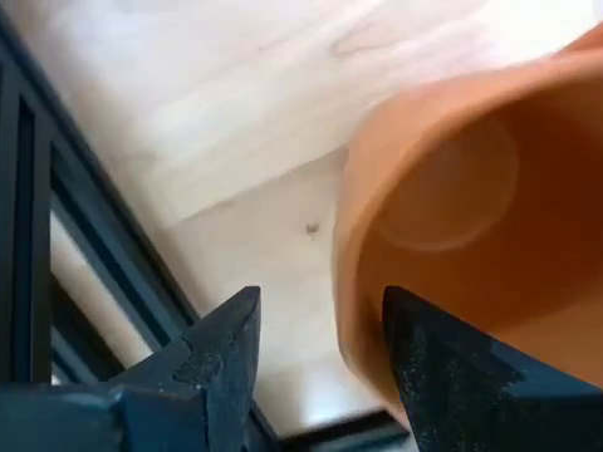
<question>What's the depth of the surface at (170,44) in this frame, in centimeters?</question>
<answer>15.5</answer>
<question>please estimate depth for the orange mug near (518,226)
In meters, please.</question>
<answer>0.168</answer>
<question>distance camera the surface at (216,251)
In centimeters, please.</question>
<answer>19.1</answer>
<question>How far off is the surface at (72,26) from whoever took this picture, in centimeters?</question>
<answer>15.3</answer>
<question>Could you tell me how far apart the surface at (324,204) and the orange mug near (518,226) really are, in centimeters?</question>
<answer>7.9</answer>
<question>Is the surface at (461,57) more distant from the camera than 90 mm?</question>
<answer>yes</answer>
